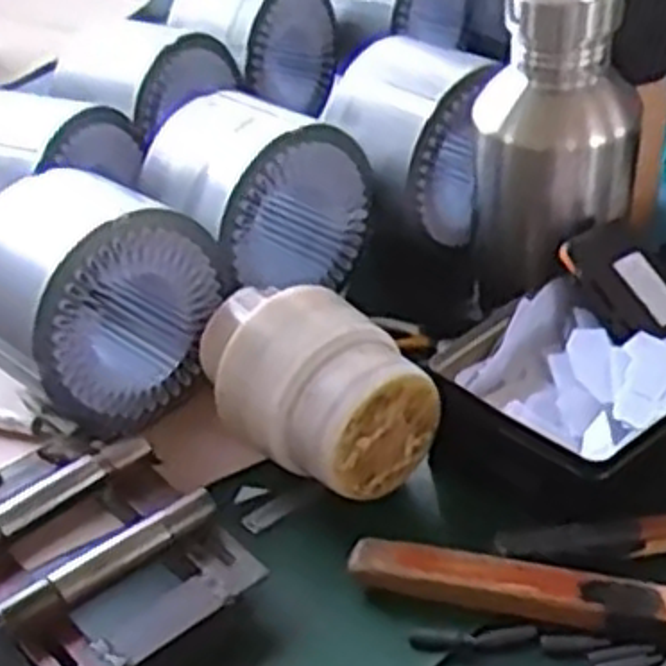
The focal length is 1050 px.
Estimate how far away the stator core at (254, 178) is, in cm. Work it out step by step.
Endpoints: (140, 190), (372, 191)
Real size ≈ 17.9 cm
Size in pixels = √((372 − 140)² + (191 − 190)²) = 232 px
Distance = focal length × real size / size in pixels = 1050 × 17.9 / 232 = 81.0 cm
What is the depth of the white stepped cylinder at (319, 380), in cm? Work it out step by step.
Endpoints: (217, 309), (417, 468)
Real size ≈ 16.4 cm
Size in pixels = √((417 − 217)² + (468 − 309)²) = 256 px
Distance = focal length × real size / size in pixels = 1050 × 16.4 / 256 = 67.3 cm
